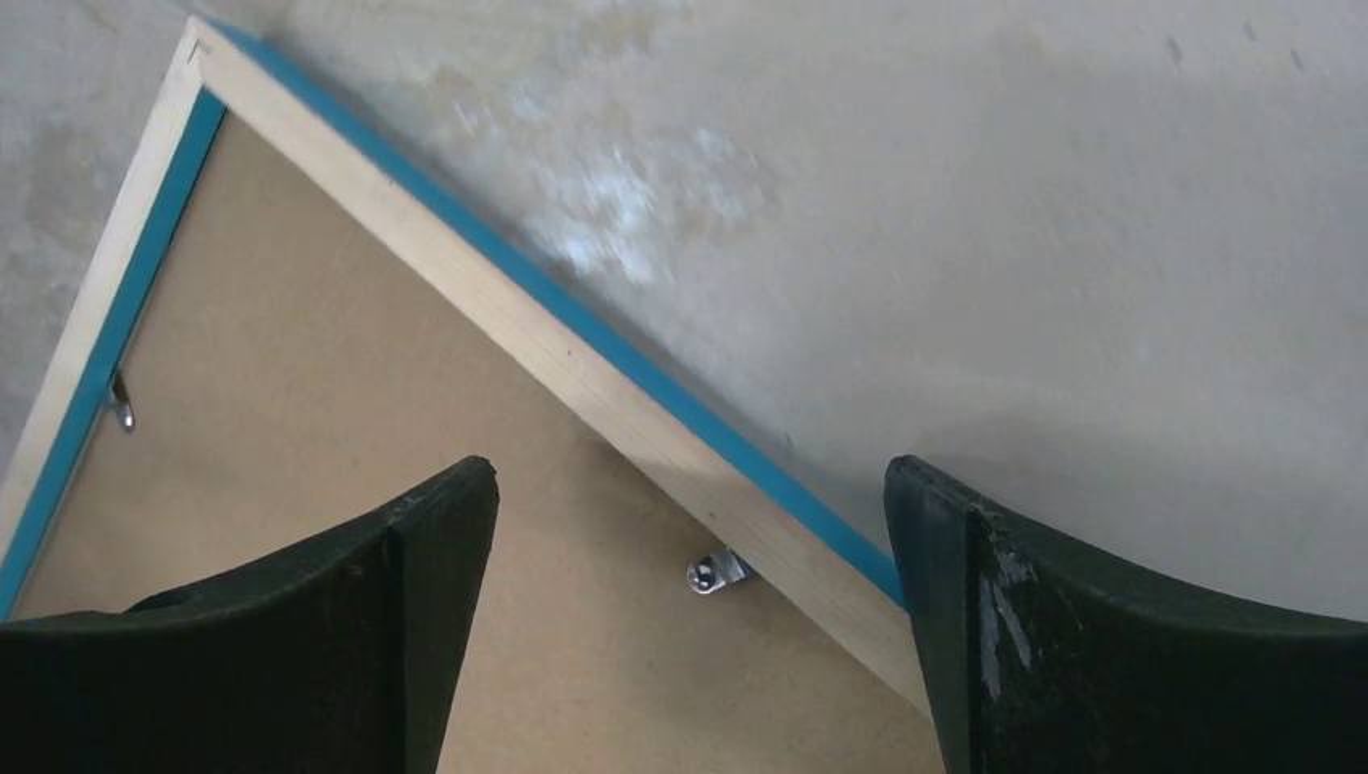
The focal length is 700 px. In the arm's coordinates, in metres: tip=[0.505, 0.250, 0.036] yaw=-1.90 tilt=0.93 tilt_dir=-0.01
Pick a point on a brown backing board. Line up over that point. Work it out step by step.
Brown backing board: at (320, 386)
Going straight down, the gripper lands at: (710, 464)
Error right in the image ≈ -0.127 m
Error up in the image ≈ 0.017 m
Image right, in the arm's axes = (cos(yaw), sin(yaw)) = (cos(-1.90), sin(-1.90)) = (-0.323, -0.946)
Image up, in the arm's axes = (-sin(yaw), cos(yaw)) = (0.946, -0.323)
Move = error right × image right + error up × image up = -0.127 × (-0.323, -0.946) + 0.017 × (0.946, -0.323) = (0.057, 0.115) m
Goal = tip + move = (0.505, 0.250) + (0.057, 0.115) = (0.562, 0.365) m
Length of the move = √(0.057² + 0.115²) = 0.128 m
Lined up already (within 0.02 m)? 0.128 ≥ 0.02, so no
